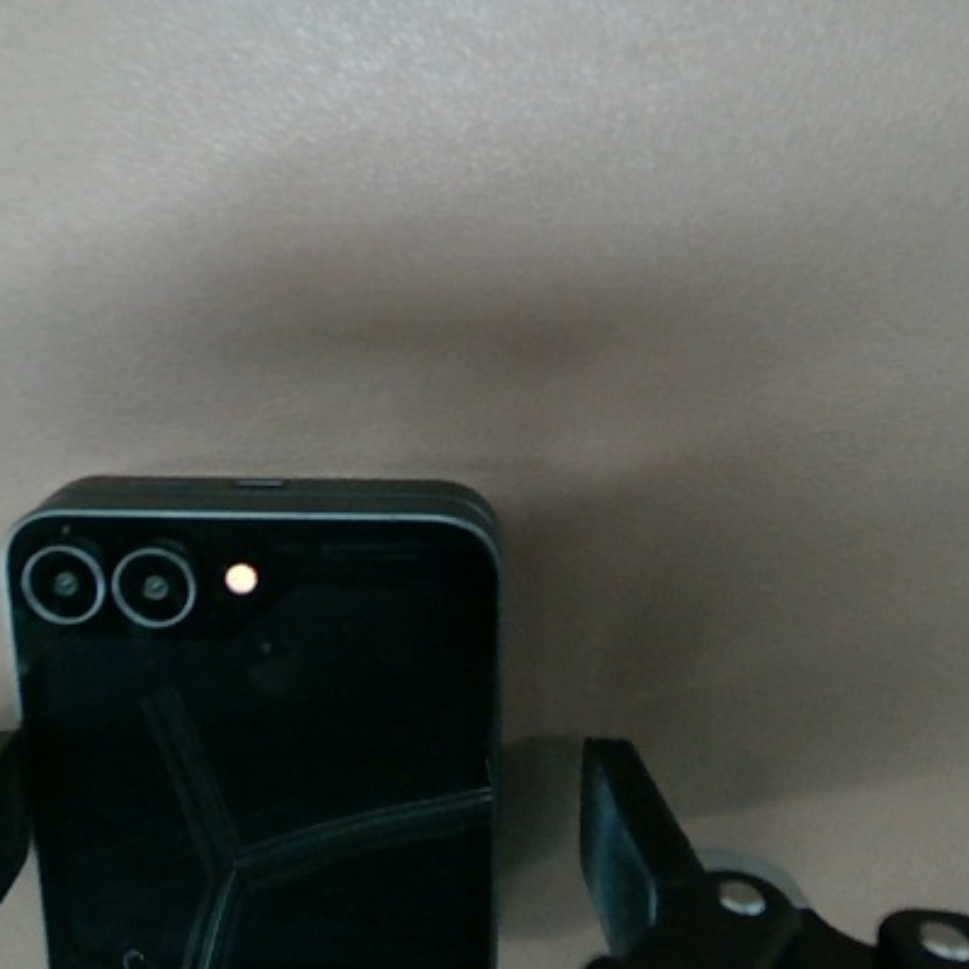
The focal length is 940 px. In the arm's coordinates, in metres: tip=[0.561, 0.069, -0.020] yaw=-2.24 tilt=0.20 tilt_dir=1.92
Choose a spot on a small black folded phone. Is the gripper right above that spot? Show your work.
Small black folded phone: at (258, 732)
Going straight down, the gripper lands at: (308, 757)
Error right in the picture ≈ -0.002 m
Error up in the picture ≈ 0.022 m
Picture right, in the arm's axes = (cos(yaw), sin(yaw)) = (cos(-2.24), sin(-2.24)) = (-0.620, -0.784)
Picture up, in the arm's axes = (-sin(yaw), cos(yaw)) = (0.784, -0.620)
Move = error right × picture right + error up × picture up = -0.002 × (-0.620, -0.784) + 0.022 × (0.784, -0.620) = (0.018, -0.012) m
Target = tip + move = (0.561, 0.069) + (0.018, -0.012) = (0.579, 0.057) m
Distance to move = √(0.018² + (-0.012)²) = 0.022 m
Lined up (within 0.02 m)? 0.022 ≥ 0.02, so no
